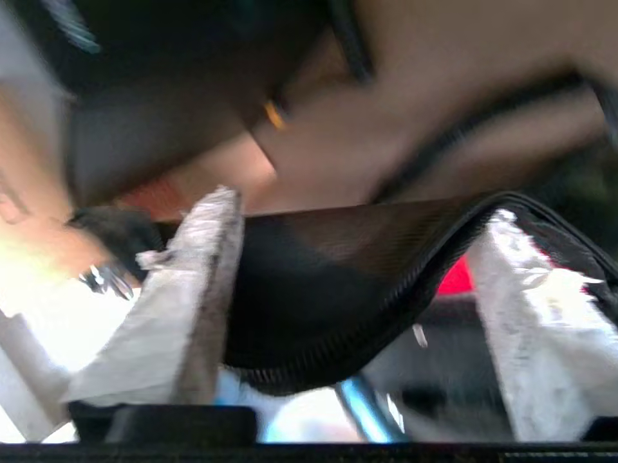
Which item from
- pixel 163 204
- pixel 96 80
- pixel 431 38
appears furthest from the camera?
pixel 163 204

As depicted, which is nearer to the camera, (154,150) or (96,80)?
(96,80)

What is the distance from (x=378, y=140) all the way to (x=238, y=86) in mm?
154

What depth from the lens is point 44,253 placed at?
0.455 meters

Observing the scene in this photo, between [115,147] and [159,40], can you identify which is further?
[115,147]

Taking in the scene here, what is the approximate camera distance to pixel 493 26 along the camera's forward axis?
301mm

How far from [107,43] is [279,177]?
36.2 cm

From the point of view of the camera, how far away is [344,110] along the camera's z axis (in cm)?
45.4

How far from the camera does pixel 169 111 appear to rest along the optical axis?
36.9 cm

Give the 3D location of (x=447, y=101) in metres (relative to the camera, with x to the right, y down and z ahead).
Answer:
(0.120, -0.113, 0.360)

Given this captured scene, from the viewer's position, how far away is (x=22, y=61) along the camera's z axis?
286 millimetres

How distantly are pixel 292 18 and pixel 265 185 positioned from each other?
1.041 ft

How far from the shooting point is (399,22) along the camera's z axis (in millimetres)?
354

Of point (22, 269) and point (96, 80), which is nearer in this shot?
point (96, 80)

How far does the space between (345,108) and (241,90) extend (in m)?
0.113

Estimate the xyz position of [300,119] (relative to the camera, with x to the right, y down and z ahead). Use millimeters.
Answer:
(-10, -139, 514)

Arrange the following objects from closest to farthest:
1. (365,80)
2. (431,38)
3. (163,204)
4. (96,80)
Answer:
(96,80) → (431,38) → (365,80) → (163,204)

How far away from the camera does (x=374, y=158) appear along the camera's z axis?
458 mm

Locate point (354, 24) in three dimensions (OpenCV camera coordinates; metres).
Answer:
(0.041, -0.188, 0.375)

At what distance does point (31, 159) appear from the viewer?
472mm

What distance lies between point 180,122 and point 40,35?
158mm

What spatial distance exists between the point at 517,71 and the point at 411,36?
96 millimetres

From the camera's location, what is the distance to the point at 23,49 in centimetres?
26.9
